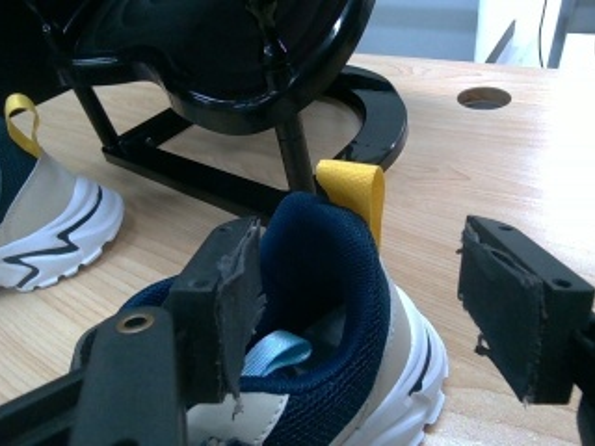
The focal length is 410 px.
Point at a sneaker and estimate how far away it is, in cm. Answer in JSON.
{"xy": [26, 218], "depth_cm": 25.4}
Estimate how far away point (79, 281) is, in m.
0.277
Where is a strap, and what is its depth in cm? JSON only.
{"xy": [19, 104], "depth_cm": 23.9}
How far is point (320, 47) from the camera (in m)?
0.212
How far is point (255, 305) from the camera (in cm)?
9.6
